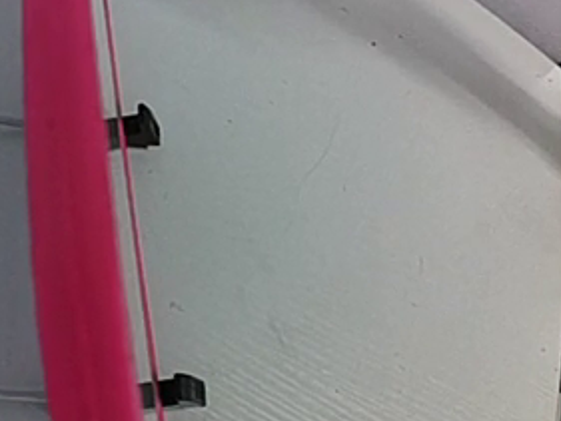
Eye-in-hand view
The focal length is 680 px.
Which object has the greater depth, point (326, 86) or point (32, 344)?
Point (326, 86).
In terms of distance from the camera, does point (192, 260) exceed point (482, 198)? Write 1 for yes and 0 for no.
0
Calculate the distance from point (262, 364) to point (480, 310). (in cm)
About 18.5 centimetres.
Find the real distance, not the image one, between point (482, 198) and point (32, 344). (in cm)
About 36.7 centimetres.
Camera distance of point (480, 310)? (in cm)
About 47.3 centimetres.
